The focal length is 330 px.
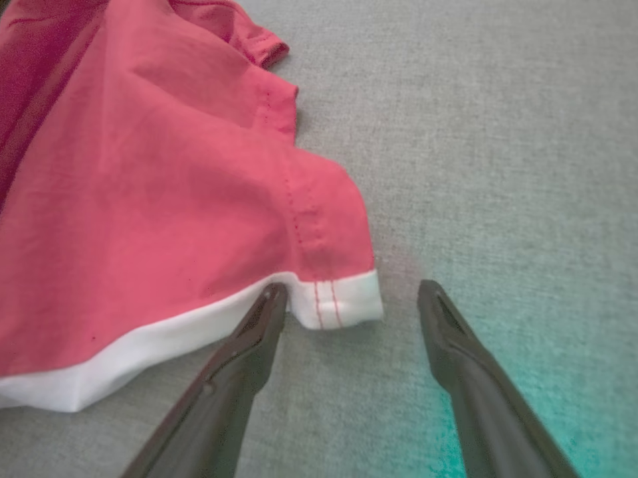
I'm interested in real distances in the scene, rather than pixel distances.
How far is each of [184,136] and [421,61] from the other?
11.8 cm

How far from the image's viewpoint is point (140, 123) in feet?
0.381

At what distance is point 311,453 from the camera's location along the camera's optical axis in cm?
9.0

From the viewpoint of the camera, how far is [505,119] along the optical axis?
12.9cm

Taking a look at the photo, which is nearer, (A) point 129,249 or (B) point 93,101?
(A) point 129,249

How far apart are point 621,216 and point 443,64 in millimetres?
102

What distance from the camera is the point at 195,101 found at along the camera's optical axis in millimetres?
127

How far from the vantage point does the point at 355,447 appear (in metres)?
0.087

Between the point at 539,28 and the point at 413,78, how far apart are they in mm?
71

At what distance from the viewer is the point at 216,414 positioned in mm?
65

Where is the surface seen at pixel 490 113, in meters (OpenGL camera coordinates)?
(0.070, 0.052, -0.132)

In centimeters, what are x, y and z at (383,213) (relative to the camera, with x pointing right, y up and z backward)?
(2.4, 0.9, -12.0)

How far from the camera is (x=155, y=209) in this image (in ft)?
0.398

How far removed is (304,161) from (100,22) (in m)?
0.134

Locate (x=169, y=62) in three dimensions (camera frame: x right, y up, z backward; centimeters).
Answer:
(-5.4, 6.4, -12.7)

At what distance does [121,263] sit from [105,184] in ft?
0.110

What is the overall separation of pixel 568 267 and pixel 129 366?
0.470 ft

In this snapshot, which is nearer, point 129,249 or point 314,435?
point 314,435

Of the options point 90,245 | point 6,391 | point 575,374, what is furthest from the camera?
point 90,245

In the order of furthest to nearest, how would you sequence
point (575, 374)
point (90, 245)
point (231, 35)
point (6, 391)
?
point (231, 35) > point (90, 245) > point (6, 391) > point (575, 374)

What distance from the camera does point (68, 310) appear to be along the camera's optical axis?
0.123 meters

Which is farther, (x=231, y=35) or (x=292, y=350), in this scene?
(x=231, y=35)

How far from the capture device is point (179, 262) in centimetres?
11.2
